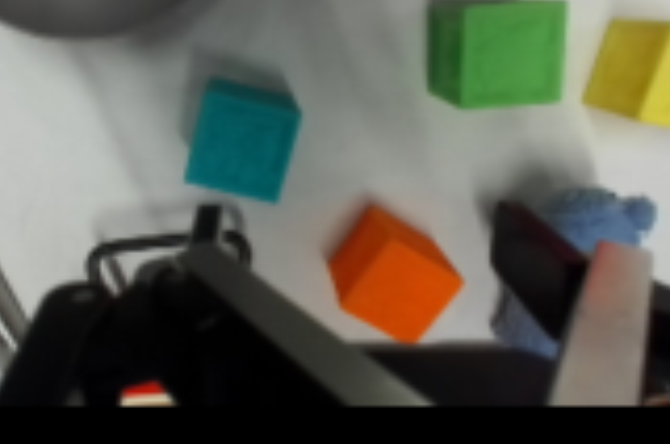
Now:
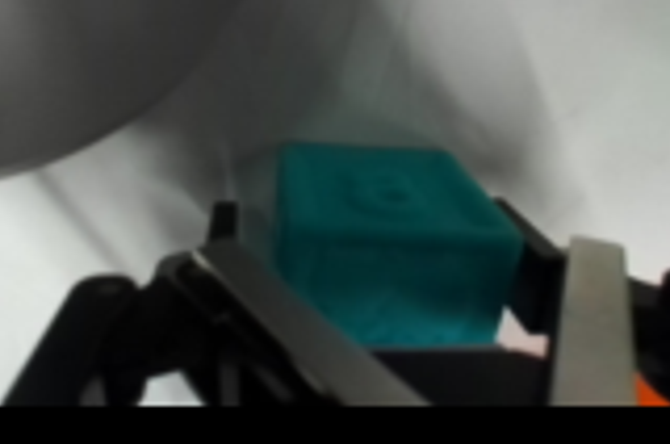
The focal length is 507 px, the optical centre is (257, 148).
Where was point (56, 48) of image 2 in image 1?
[113, 3]
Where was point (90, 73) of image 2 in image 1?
[129, 13]
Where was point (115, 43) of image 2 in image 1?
[141, 3]
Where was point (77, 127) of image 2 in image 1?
[123, 29]
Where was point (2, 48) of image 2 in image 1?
out of view
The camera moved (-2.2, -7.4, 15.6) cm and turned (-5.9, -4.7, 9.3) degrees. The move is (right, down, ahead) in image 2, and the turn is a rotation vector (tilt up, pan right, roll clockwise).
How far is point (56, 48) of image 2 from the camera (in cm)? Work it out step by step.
In image 1: (113, 3)
Lens distortion: small
Without the rotation = (113, 3) rotated by (5.9, 4.7, -9.3) degrees = (127, -29)
Shift in y = -29 - 48 = -77 px
Pixels from centre = -29 - 148 = -177 px
Depth = (focal length · move down - pixels from centre · move ahead) / shift = (507 · (-7.4) - (-177) · 15.6) / (-77) = (-3751.8 - (-2761.2)) / (-77) = -990.6 / (-77) = 12.9 cm
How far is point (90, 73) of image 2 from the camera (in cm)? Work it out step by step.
In image 1: (129, 13)
Lens distortion: small
Without the rotation = (129, 13) rotated by (5.9, 4.7, -9.3) degrees = (145, -22)
Shift in y = -22 - 73 = -95 px
Pixels from centre = -22 - 148 = -170 px
Depth = (focal length · move down - pixels from centre · move ahead) / shift = (507 · (-7.4) - (-170) · 15.6) / (-95) = (-3751.8 - (-2652)) / (-95) = -1099.8 / (-95) = 11.6 cm
